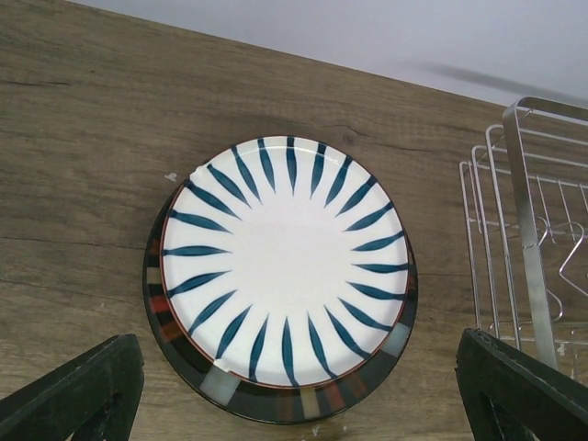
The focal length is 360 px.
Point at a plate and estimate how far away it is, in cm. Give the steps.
Location: (285, 253)
Edge pixels: (284, 137), (284, 387)
Apparent span = 387 - 137 = 250 px
Physical span ≈ 20.0 cm
Distance from the camera = focal length × physical span / apparent span = 360 × 20.0 / 250 = 28.8 cm
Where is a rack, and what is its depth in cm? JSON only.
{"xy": [524, 176], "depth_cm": 26.8}
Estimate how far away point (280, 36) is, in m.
0.368
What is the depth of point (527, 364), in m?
0.071
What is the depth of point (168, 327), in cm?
25.0
